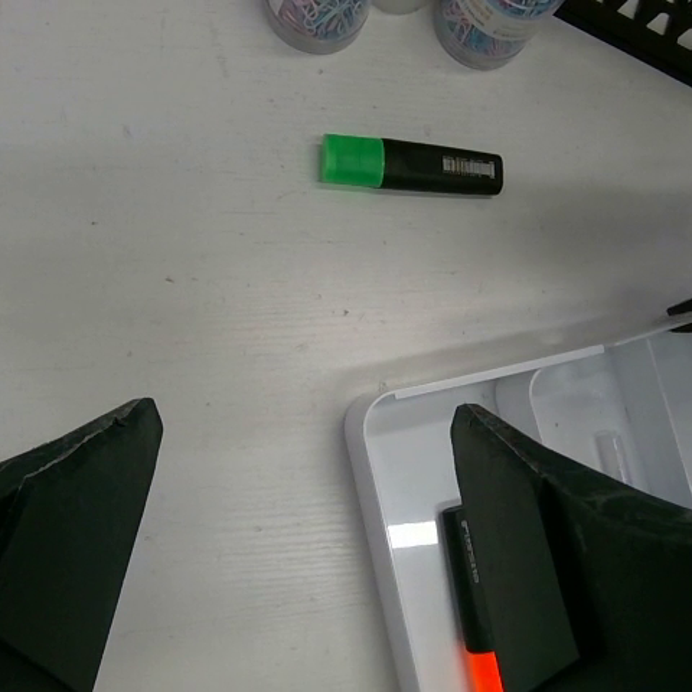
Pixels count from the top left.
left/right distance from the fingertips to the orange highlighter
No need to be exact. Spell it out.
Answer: Eight centimetres to the right
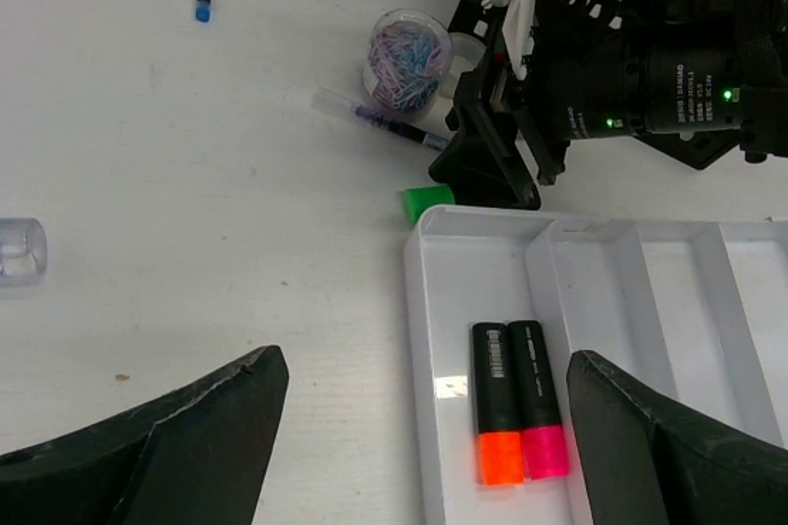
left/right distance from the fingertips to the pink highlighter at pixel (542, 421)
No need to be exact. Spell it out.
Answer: Seven centimetres to the right
